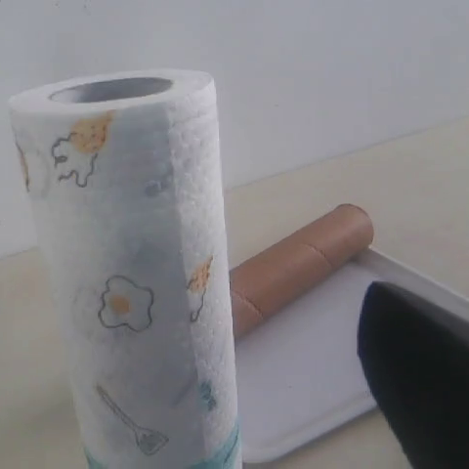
1. After a left-right flip of the image, is the roll at pixel (117, 149) to the left or right of the cardboard tube at pixel (289, 268)?
A. right
B. left
A. right
2. Which way could the roll at pixel (117, 149) slide in the image and risk hitting the cardboard tube at pixel (289, 268), left or right?
A. left
B. right
B. right
3. Suppose a depth sensor read the roll at pixel (117, 149) as exactly as far away as the cardboard tube at pixel (289, 268), and the reading for the cardboard tube at pixel (289, 268) was accurate. Was the reading for the roll at pixel (117, 149) too low or too high?
A. too high
B. too low
A. too high
